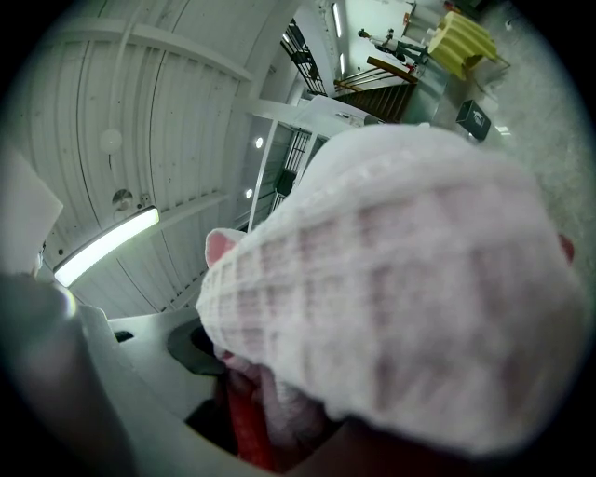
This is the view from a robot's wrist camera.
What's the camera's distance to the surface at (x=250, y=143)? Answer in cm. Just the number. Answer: 218
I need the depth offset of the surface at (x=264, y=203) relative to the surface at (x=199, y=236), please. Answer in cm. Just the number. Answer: -39
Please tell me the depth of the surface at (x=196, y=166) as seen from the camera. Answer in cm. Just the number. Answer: 161
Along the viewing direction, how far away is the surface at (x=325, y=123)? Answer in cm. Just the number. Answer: 124
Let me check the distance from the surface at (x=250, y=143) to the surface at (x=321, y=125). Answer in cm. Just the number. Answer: 149
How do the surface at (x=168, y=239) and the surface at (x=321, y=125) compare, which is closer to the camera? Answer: surface at (x=321, y=125)
